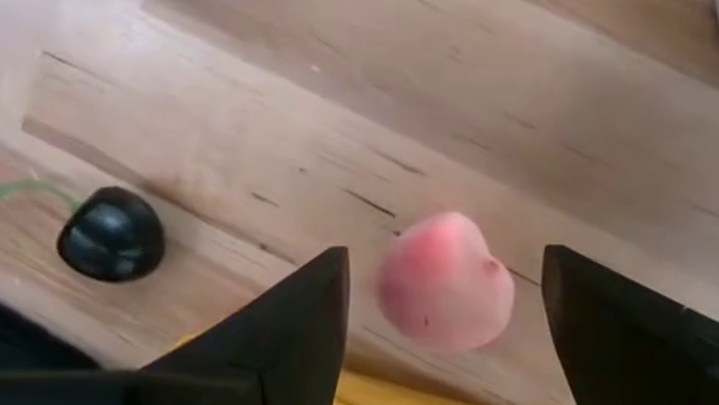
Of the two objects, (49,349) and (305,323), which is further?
(49,349)

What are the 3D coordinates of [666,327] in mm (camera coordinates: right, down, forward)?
(42, 17, 65)

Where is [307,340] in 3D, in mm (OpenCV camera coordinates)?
(-7, 20, 76)

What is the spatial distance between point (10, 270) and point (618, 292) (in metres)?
0.170

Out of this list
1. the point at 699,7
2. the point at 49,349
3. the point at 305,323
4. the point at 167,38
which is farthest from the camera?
the point at 49,349

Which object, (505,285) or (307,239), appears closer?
(505,285)

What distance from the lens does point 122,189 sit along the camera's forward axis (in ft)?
0.458

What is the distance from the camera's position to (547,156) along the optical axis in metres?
0.127

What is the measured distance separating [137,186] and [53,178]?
0.026m

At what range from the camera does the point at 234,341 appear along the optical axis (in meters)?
0.068

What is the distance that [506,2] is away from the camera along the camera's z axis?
122mm

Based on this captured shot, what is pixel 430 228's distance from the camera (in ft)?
0.416

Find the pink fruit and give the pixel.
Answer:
(444, 282)

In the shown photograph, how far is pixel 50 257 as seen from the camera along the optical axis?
0.160 m

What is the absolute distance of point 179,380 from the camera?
0.144 ft

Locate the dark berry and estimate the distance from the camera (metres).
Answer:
(111, 235), 0.135 metres

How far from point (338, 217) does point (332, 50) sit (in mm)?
45

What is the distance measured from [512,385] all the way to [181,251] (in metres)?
0.102

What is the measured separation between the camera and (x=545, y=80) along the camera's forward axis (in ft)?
0.406
